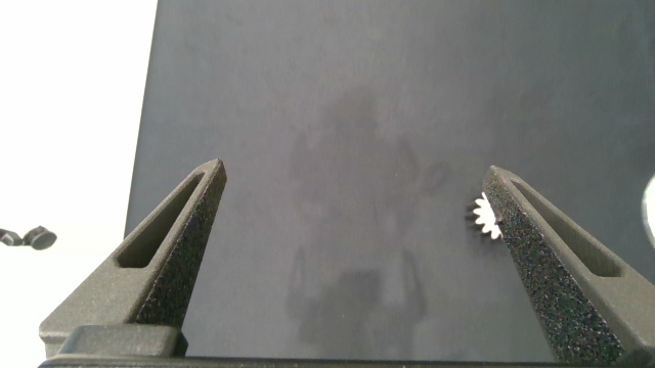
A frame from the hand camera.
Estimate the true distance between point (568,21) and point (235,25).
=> 397 millimetres
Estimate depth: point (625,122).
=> 348 millimetres
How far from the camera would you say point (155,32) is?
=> 425 millimetres
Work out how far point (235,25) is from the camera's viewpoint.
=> 417 millimetres
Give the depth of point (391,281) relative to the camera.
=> 334 millimetres
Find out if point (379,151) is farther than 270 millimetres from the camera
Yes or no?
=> yes
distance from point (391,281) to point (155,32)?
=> 421 millimetres
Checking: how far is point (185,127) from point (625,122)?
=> 485 millimetres
